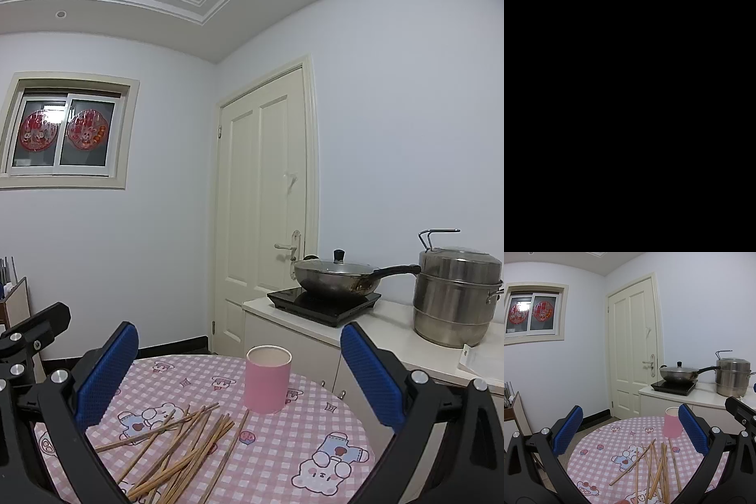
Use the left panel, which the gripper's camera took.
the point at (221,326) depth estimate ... 1.835 metres
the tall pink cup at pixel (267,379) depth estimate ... 0.379 metres
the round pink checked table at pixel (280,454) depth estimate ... 0.283 metres
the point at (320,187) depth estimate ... 1.161 metres
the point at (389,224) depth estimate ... 0.907 metres
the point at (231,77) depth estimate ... 1.673 metres
